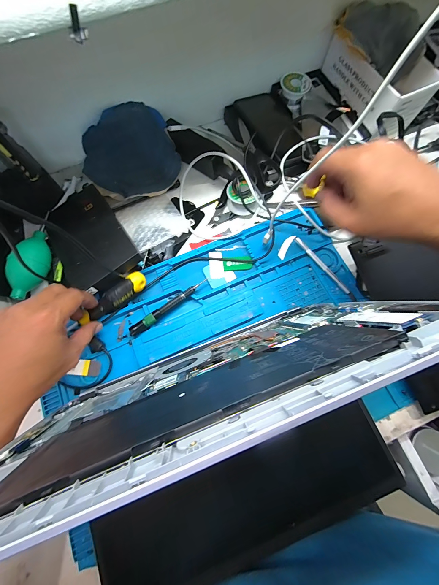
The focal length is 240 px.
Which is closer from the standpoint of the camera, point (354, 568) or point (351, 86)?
point (354, 568)

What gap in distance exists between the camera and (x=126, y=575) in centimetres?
29.3

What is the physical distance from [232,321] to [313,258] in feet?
0.522

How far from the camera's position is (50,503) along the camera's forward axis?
110 mm

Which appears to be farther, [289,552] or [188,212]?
[188,212]

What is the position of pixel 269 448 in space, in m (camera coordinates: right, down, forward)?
(0.076, 0.239, 0.384)

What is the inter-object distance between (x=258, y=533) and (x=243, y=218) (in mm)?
461

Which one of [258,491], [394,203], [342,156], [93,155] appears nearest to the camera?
[394,203]

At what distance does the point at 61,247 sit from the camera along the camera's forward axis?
1.131 feet

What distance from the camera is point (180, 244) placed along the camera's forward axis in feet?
1.302

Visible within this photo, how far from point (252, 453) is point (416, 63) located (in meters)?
0.682

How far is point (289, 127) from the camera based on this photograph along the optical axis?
1.220 ft

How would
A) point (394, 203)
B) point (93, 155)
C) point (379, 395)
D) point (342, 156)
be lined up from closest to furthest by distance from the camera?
point (394, 203), point (342, 156), point (379, 395), point (93, 155)

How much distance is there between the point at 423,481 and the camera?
0.338m

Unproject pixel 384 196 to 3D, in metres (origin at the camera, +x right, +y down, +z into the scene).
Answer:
(0.146, -0.086, 0.219)

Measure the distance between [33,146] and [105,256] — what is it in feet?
0.736

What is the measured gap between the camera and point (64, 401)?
32.5cm

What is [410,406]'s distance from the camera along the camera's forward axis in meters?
0.336

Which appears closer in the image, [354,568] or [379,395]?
[354,568]

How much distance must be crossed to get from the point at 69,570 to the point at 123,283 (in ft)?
1.109

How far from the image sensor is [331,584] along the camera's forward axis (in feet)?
0.734

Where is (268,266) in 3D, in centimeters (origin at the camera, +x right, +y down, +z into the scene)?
(7.5, -4.1, 38.3)

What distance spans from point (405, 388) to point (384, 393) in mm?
29
